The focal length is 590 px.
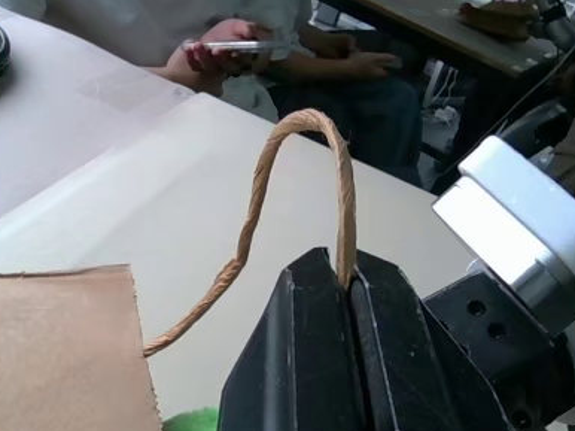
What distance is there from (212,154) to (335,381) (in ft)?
1.452

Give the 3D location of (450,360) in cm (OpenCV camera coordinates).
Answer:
(1.9, 1.7, 6.9)

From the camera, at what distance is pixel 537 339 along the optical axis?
0.161m

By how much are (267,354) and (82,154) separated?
0.391 meters

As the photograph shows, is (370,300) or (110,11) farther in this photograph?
(110,11)

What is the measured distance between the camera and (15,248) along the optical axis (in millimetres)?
326

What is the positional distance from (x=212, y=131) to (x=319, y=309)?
18.41 inches

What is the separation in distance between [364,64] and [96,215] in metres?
0.876

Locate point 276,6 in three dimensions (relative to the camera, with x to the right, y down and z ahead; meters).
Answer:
(-0.017, -0.339, 0.970)

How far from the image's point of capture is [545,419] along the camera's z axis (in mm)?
185

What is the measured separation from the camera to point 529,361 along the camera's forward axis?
161mm

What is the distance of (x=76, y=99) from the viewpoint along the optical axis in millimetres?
491

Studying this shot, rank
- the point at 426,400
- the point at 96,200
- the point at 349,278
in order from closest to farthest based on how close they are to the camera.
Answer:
the point at 426,400 → the point at 349,278 → the point at 96,200

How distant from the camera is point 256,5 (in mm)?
958

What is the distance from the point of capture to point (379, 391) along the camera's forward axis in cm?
6.4

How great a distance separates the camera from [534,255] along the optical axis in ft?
0.512

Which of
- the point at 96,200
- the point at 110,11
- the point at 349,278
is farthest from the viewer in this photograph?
the point at 110,11

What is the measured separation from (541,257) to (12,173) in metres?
0.335

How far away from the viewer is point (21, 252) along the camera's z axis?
32.5 centimetres

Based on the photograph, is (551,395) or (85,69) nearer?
(551,395)

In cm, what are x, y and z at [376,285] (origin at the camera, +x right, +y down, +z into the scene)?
(1.2, 0.9, 7.9)

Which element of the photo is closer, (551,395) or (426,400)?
(426,400)

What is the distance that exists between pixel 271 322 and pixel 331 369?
0.012 m
